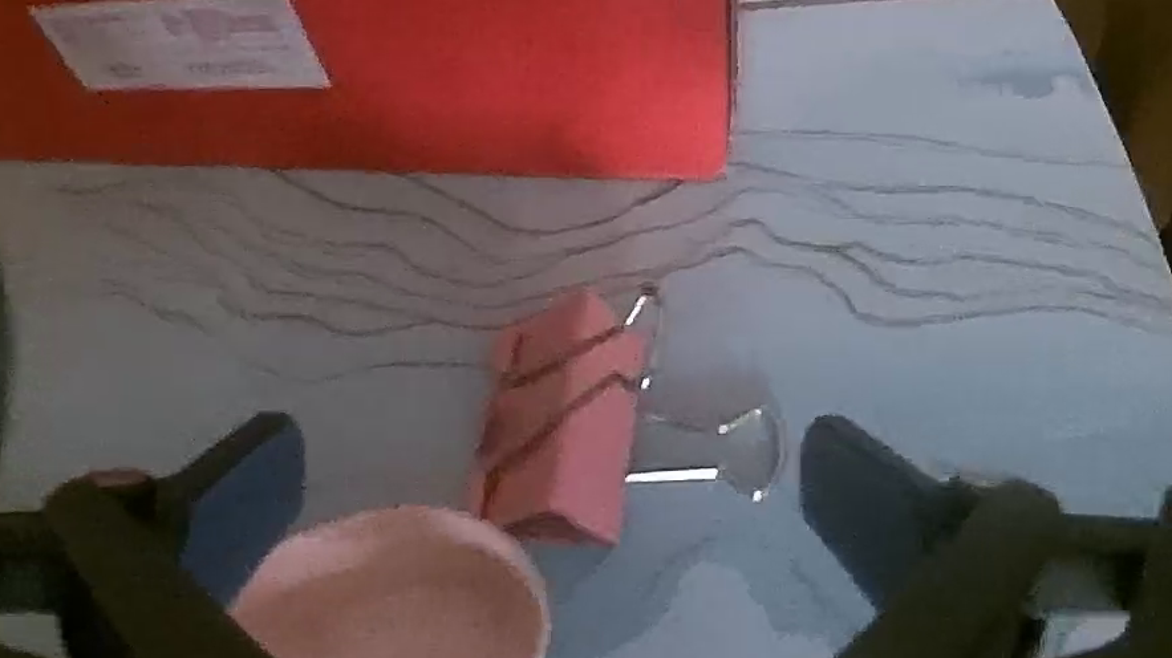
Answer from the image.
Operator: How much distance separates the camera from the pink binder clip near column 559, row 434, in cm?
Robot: About 18.8cm
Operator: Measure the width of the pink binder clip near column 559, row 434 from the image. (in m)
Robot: About 0.033m
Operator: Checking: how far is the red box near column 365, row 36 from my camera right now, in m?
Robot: About 0.217m
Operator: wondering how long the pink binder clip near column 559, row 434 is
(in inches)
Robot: About 2.0in
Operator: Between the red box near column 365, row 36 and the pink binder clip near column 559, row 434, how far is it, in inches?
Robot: About 3.8in
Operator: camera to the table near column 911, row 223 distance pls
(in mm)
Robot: About 231mm
